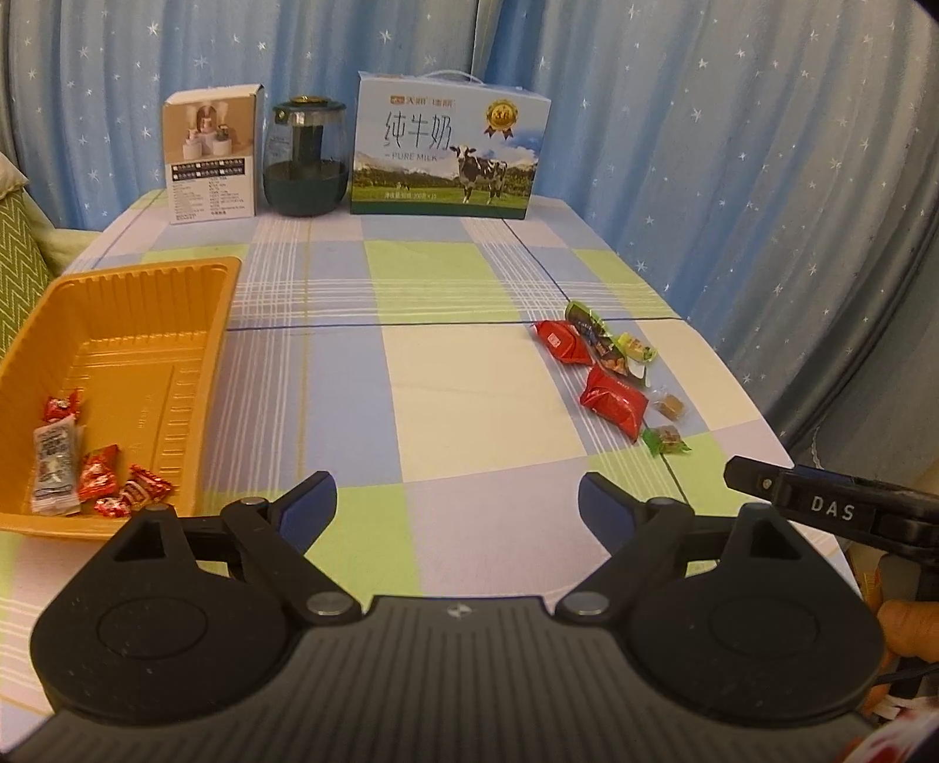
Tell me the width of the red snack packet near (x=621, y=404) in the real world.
3 centimetres
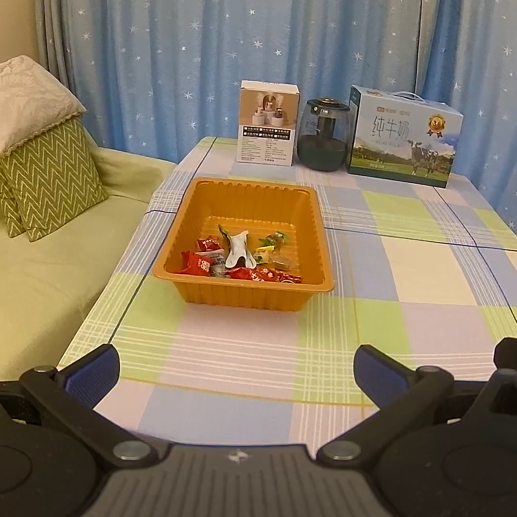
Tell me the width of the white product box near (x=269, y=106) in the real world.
13 centimetres
